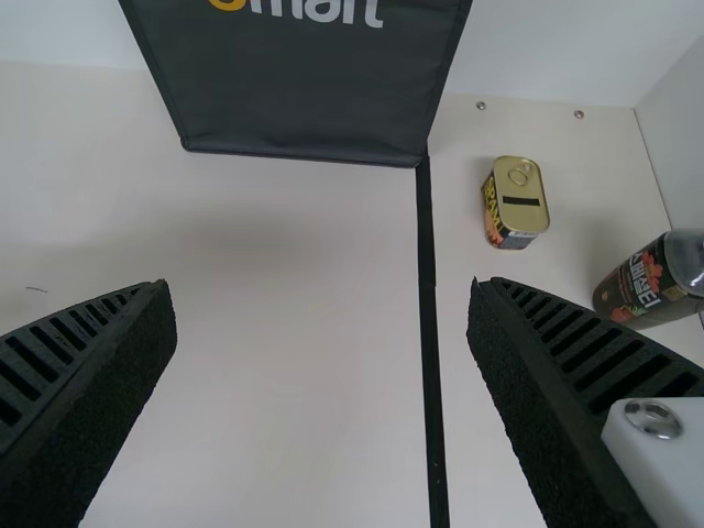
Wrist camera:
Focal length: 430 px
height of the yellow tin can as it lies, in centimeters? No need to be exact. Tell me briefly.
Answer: In this pose, the height of the yellow tin can is 5 centimeters.
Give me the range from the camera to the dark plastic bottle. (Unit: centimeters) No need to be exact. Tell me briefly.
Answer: The camera sees the dark plastic bottle at a depth of 38 centimeters.
